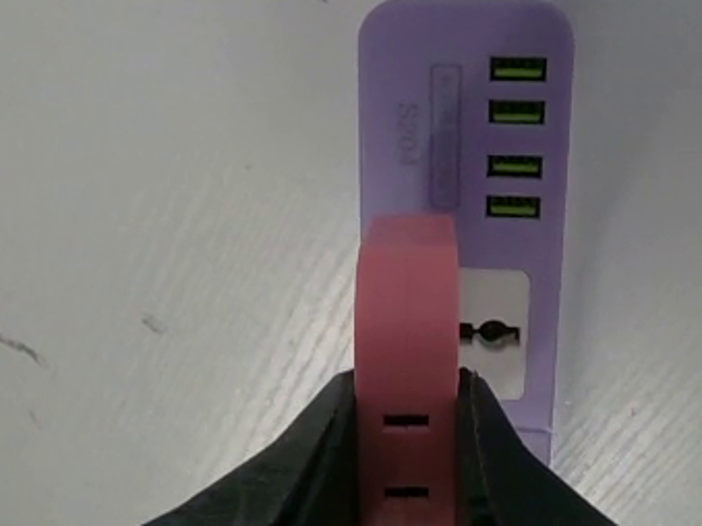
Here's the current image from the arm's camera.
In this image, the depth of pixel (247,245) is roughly two hundred thirty-seven millimetres.
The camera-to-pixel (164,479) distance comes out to two hundred sixty-three millimetres.
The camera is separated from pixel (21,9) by two hundred thirty-two millimetres.
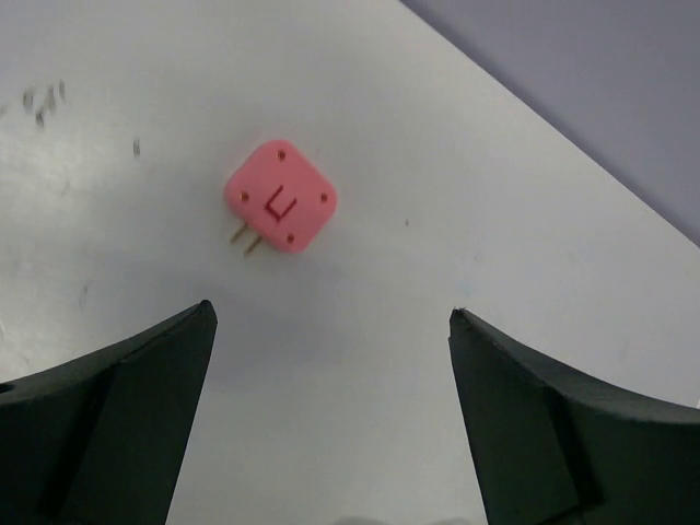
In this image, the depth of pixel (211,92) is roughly two hundred sixty millimetres.
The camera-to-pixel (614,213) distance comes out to four hundred fifty-nine millimetres.
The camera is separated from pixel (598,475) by sixty-one millimetres.
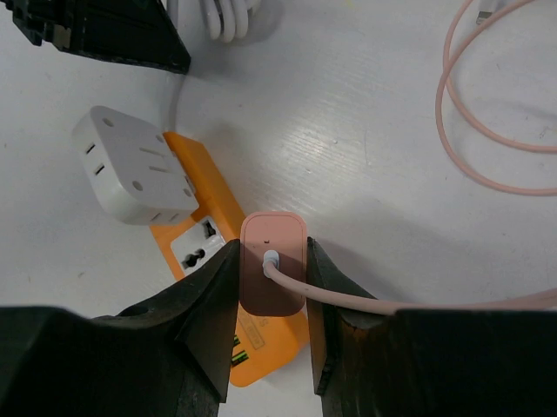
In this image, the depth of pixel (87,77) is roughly two hundred eighty-three millimetres.
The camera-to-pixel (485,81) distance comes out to one hundred ninety millimetres.
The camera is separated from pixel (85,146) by one hundred sixty-five millimetres.
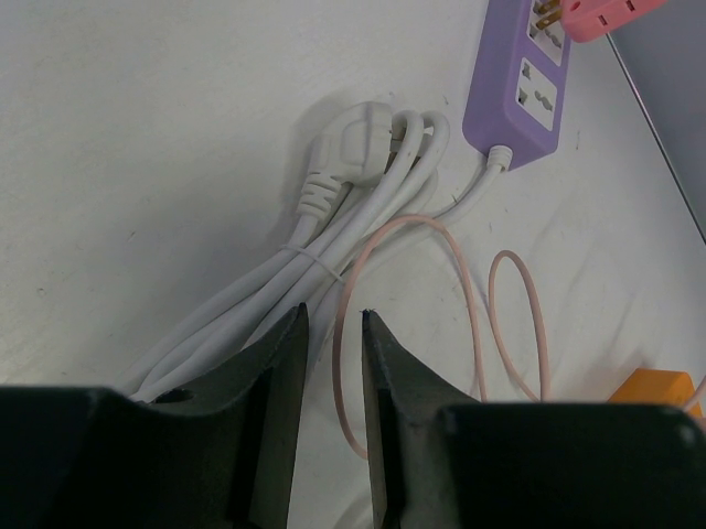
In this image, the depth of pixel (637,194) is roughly three hundred sixty-two millimetres.
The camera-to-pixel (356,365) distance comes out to one hundred ninety-five millimetres.
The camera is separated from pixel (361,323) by one hundred ninety-nine millimetres.
